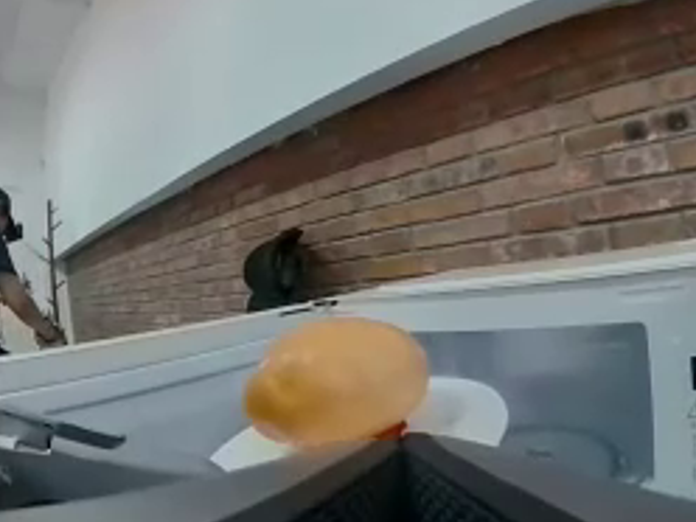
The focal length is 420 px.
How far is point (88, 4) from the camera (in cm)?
245.9
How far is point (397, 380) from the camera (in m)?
0.198
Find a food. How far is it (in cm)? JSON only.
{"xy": [338, 380], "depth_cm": 18.8}
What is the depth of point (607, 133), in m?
0.695
